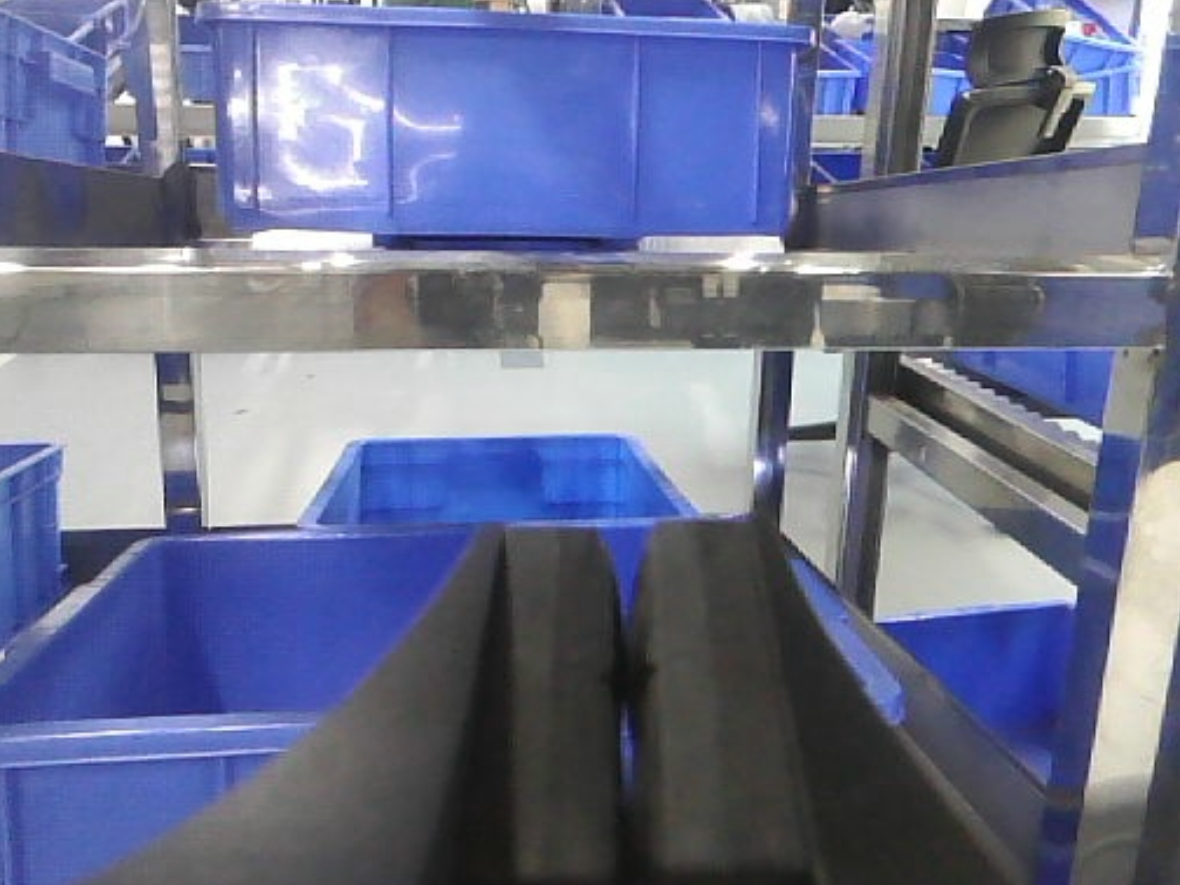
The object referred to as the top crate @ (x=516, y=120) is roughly 42.7 cm long.
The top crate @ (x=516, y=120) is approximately 16.6 cm in width.
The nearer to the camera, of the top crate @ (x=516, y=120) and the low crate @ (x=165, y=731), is the low crate.
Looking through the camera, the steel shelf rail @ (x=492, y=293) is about 49.5 cm away.
